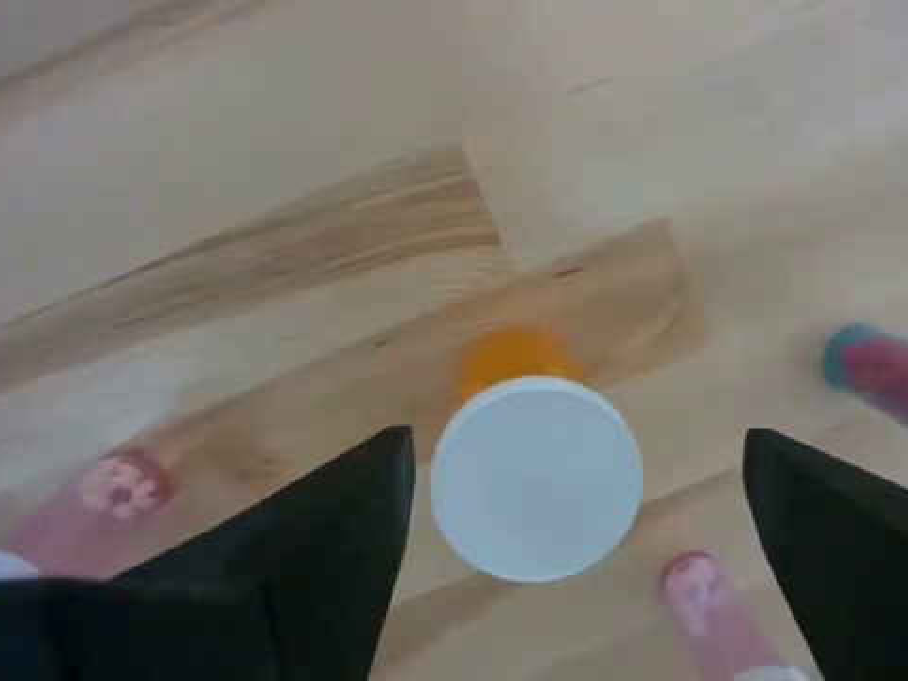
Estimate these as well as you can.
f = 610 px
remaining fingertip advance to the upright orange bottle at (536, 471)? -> 1.1cm.
